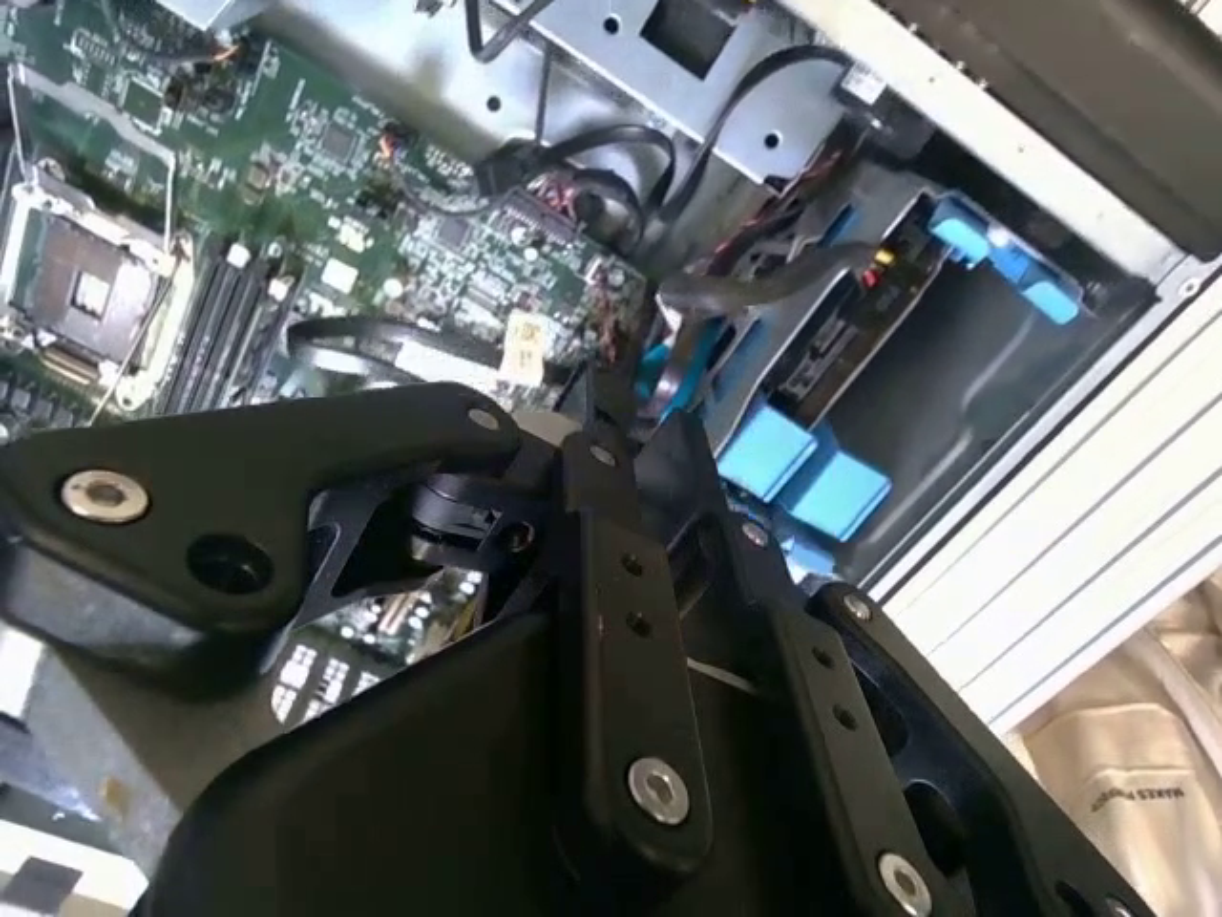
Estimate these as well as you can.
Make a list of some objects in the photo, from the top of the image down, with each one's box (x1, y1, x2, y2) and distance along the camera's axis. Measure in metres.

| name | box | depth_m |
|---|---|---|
| green motherboard | [0, 0, 645, 416] | 0.317 |
| black cable | [657, 46, 853, 224] | 0.217 |
| black cable | [475, 124, 678, 216] | 0.297 |
| black cable | [558, 170, 647, 252] | 0.316 |
| black memory slot | [237, 288, 298, 405] | 0.351 |
| black memory slot | [220, 298, 265, 399] | 0.352 |
| beige fabric bag | [1016, 575, 1222, 917] | 0.610 |

